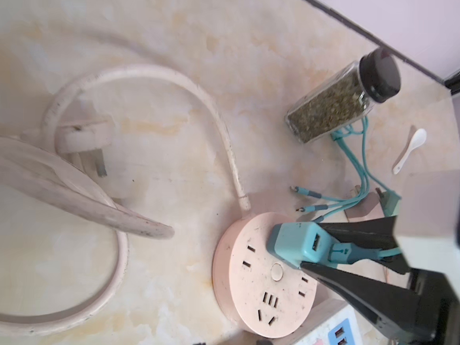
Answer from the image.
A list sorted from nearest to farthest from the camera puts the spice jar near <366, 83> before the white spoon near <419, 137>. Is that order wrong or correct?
Correct

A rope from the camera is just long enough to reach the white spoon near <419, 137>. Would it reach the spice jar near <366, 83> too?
Yes

